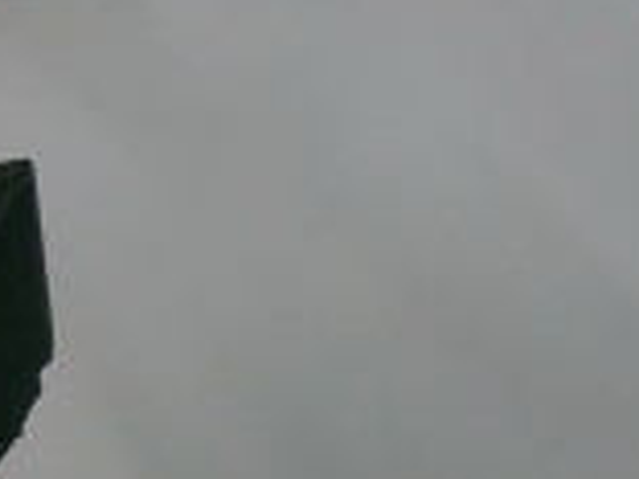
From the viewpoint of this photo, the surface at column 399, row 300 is 9.4 in away.
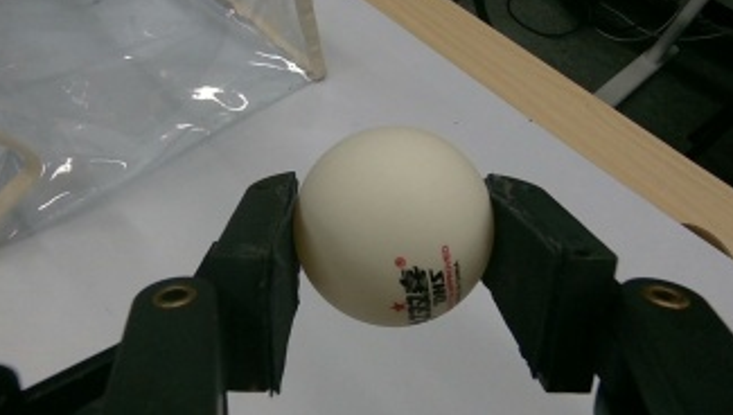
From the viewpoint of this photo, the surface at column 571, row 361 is 3.0 in away.
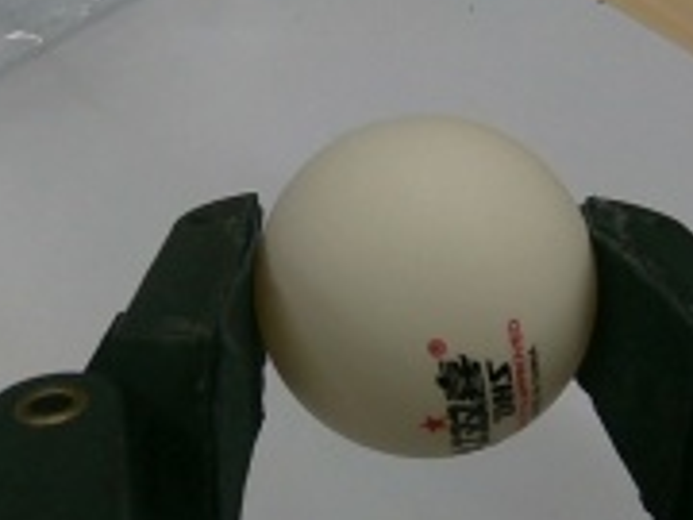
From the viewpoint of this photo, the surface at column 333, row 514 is 9.0 in away.
